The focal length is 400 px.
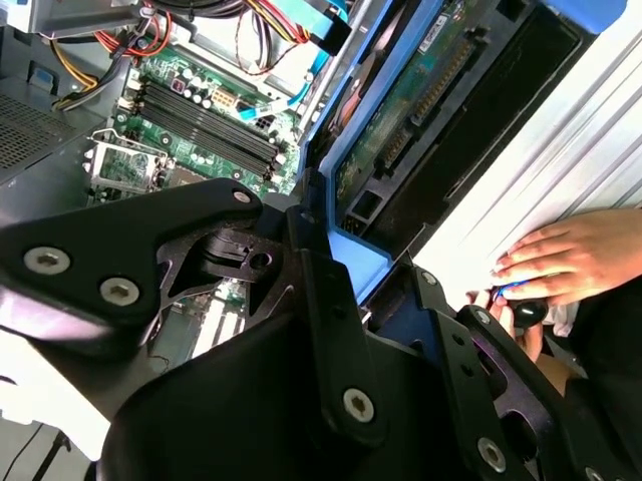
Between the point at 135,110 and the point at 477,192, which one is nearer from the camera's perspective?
the point at 135,110

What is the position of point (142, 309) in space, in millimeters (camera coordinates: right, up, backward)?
(-30, -12, -66)

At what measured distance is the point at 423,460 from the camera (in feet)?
0.226

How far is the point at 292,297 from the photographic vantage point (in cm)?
9.3

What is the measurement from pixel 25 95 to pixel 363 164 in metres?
0.363

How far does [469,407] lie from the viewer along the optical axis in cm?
7.7

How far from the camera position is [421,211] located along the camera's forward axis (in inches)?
5.00

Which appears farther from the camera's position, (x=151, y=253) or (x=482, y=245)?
(x=482, y=245)

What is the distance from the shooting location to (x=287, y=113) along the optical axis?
37.1 centimetres

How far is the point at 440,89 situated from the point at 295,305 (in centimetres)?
7.4

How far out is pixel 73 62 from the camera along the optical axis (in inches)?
14.04

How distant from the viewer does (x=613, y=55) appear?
353 mm

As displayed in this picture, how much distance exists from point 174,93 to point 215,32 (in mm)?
64

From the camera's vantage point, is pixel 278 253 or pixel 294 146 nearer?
pixel 278 253

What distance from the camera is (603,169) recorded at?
409 mm

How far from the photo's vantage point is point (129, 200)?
87 mm

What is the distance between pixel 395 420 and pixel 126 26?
35.2 centimetres

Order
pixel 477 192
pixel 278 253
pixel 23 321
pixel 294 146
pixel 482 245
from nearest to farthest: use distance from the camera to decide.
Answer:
1. pixel 23 321
2. pixel 278 253
3. pixel 294 146
4. pixel 477 192
5. pixel 482 245

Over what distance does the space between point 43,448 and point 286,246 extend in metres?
1.864

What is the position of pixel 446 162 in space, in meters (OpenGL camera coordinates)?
(0.038, 0.023, -0.118)

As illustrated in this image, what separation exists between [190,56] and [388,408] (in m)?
0.360

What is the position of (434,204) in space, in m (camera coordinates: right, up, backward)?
(0.036, 0.011, -0.125)

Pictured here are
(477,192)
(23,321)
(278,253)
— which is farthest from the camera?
(477,192)
